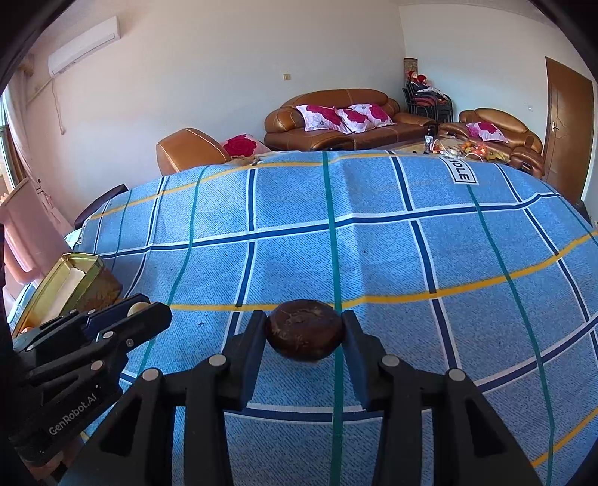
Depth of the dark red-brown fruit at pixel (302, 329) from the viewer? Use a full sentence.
The dark red-brown fruit at pixel (302, 329) lies at roughly 10.0 cm from the camera.
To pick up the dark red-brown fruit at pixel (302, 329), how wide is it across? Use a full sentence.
The dark red-brown fruit at pixel (302, 329) is roughly 3.6 cm across.
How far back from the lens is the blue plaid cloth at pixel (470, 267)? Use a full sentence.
Seen from the camera, the blue plaid cloth at pixel (470, 267) lies at a depth of 15.1 cm.
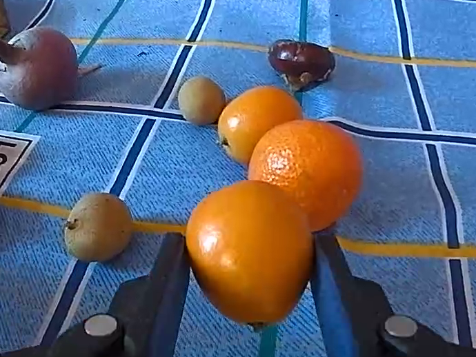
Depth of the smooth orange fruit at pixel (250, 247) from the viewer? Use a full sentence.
The smooth orange fruit at pixel (250, 247) lies at roughly 10.1 cm from the camera.
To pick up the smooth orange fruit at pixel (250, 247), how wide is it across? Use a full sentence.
The smooth orange fruit at pixel (250, 247) is roughly 3.1 cm across.
